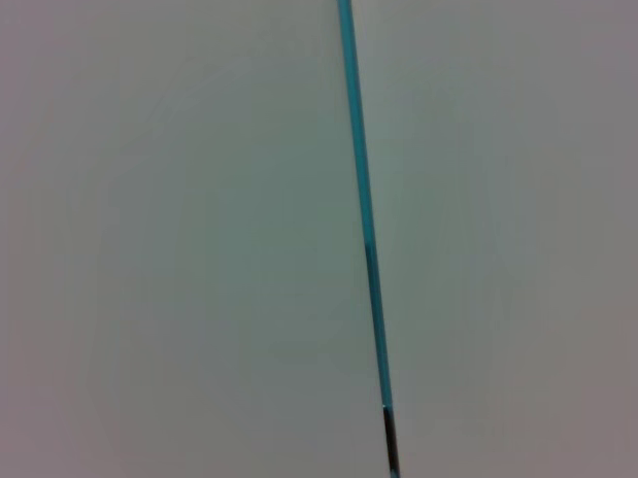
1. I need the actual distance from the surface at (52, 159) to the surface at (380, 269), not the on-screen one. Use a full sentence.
The estimated distance from the surface at (380, 269) to the surface at (52, 159) is 0.190 meters.
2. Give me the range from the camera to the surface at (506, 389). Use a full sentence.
Measured from the camera, the surface at (506, 389) is 0.368 meters away.
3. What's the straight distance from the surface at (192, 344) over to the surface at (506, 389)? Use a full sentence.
A string stretched from the surface at (192, 344) to the surface at (506, 389) would measure 0.186 meters.
